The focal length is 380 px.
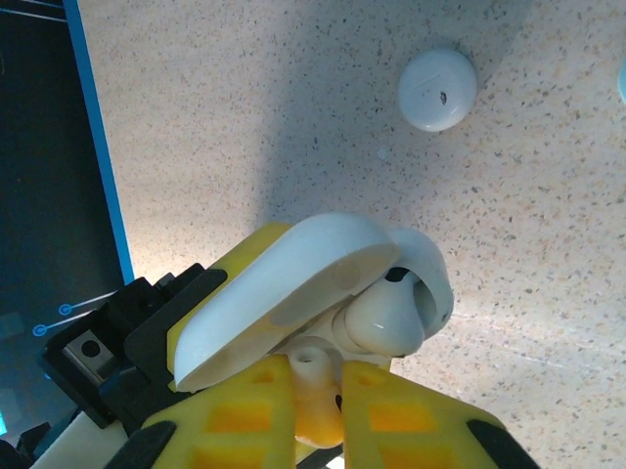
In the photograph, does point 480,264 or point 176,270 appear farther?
point 176,270

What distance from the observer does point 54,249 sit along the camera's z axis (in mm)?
582

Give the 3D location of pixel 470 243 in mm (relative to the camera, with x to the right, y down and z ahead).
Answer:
(108, 4, 263)

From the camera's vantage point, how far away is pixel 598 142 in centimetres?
20.6

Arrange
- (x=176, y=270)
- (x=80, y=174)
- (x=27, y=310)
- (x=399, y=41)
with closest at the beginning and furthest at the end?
1. (x=399, y=41)
2. (x=176, y=270)
3. (x=27, y=310)
4. (x=80, y=174)

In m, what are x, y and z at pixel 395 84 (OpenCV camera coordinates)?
(0.057, -0.109, 0.270)

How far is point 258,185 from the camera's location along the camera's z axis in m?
0.381

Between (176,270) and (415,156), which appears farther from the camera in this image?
(176,270)

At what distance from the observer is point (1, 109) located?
52.0 centimetres

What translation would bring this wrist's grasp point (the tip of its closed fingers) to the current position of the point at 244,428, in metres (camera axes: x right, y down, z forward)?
(-0.015, 0.002, -0.021)

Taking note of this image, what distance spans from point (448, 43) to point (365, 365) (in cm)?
23.1

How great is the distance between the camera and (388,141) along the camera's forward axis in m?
0.283

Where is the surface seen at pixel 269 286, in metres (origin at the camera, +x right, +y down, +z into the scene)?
(-0.008, 0.009, 0.071)

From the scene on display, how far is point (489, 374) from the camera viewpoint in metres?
0.276

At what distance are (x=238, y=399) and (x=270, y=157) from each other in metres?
0.311

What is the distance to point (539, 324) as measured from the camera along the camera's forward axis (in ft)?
0.811

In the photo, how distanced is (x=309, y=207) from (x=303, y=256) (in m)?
0.280

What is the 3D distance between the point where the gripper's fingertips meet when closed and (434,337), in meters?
0.229

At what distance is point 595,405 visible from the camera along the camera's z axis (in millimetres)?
237

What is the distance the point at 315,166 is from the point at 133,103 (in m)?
0.305

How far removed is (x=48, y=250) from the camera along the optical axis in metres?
0.576

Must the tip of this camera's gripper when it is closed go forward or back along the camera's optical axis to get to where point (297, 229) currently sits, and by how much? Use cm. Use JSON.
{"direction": "back", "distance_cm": 2.1}

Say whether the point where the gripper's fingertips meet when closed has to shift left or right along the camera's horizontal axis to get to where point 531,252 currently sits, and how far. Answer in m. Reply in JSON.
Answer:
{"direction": "right", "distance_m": 0.136}

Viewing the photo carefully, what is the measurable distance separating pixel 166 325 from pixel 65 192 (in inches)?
23.49

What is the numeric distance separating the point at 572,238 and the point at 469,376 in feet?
0.416

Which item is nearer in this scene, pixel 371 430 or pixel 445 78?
pixel 371 430

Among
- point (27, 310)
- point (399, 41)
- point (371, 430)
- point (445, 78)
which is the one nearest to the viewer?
point (371, 430)
